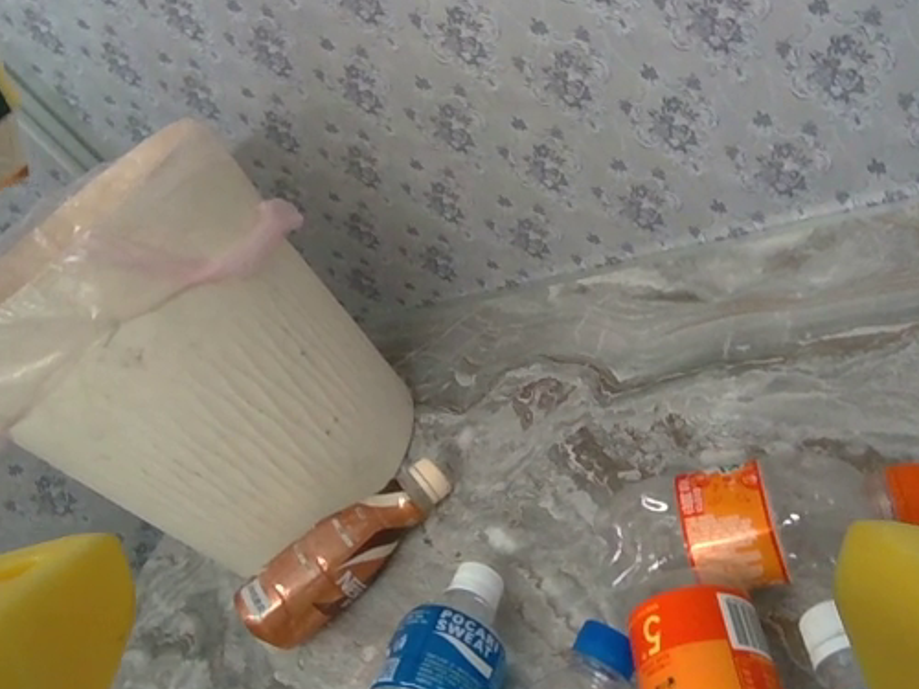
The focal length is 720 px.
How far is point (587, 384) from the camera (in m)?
0.537
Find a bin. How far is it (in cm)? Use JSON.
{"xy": [201, 403], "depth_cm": 45.9}
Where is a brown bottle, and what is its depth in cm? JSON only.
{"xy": [329, 568], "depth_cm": 48.3}
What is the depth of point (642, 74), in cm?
51.6
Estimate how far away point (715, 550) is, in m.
0.334
